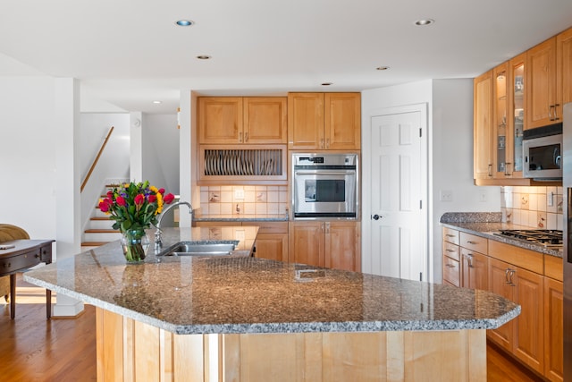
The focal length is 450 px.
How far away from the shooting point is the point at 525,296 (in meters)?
2.98

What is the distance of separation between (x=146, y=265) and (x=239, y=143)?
127 inches

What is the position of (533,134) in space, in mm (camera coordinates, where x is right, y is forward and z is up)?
(1785, 3285, 407)

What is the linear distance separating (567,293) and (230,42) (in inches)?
105

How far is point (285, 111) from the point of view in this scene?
17.5ft

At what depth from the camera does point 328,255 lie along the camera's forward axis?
5.20m

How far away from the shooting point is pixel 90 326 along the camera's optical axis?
13.5ft

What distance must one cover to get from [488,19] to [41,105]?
5.96 meters

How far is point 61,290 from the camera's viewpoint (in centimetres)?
177

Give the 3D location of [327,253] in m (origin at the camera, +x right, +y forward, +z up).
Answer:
(0.48, 5.20, -0.72)

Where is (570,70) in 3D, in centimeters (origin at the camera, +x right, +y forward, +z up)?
(182, 290, 77)

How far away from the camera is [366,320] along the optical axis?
4.22 feet

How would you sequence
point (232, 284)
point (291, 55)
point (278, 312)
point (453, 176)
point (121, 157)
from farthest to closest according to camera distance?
point (121, 157) → point (453, 176) → point (291, 55) → point (232, 284) → point (278, 312)

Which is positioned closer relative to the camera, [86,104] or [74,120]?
[74,120]

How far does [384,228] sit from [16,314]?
3.85m

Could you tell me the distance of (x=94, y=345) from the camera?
143 inches

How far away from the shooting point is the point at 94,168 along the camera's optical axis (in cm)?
836

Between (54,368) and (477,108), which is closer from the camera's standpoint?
(54,368)

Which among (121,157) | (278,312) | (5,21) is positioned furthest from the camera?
(121,157)

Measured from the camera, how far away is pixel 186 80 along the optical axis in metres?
4.58

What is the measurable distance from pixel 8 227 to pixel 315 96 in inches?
140

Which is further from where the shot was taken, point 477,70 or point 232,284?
point 477,70

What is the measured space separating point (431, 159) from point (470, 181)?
1.43 ft
